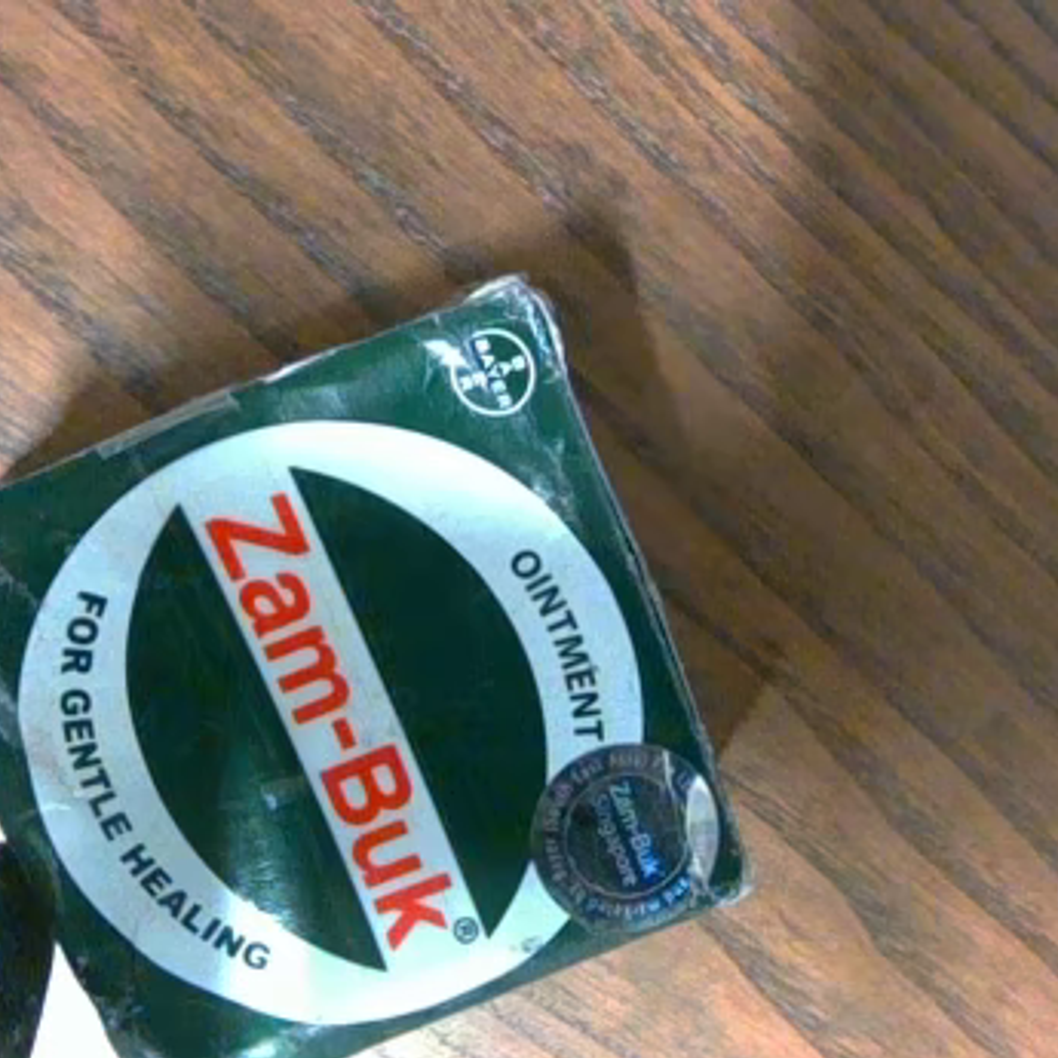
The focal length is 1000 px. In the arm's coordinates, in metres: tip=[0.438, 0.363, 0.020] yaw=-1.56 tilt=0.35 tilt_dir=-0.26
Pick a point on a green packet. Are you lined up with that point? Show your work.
Green packet: pixel (286, 639)
Going straight down, the gripper lands at: (531, 912)
Offset right in the image ≈ -0.022 m
Offset up in the image ≈ 0.027 m
Image right, in the arm's axes = (cos(yaw), sin(yaw)) = (cos(-1.56), sin(-1.56)) = (0.011, -1.000)
Image up, in the arm's axes = (-sin(yaw), cos(yaw)) = (1.000, 0.011)
Move = offset right · image right + offset up · image up = -0.022 · (0.011, -1.000) + 0.027 · (1.000, 0.011) = (0.027, 0.022) m
New position = tip + move = (0.438, 0.363) + (0.027, 0.022) = (0.465, 0.385) m
Length of the move = √(0.027² + 0.022²) = 0.035 m
Lined up (within 0.02 m)? 0.035 ≥ 0.02, so no
